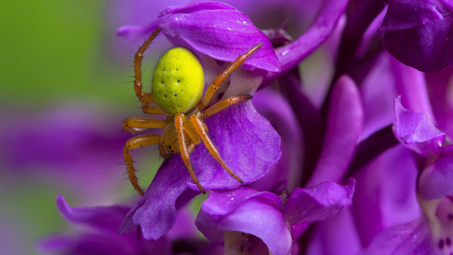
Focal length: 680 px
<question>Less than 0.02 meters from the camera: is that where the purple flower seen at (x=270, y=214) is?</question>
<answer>no</answer>
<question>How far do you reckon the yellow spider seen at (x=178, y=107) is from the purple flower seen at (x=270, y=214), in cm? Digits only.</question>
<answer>1.1</answer>
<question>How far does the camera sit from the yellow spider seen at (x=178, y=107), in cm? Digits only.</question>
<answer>4.7</answer>
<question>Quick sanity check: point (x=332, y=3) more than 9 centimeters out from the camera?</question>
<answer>no</answer>
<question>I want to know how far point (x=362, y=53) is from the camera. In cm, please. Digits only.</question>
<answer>5.3</answer>
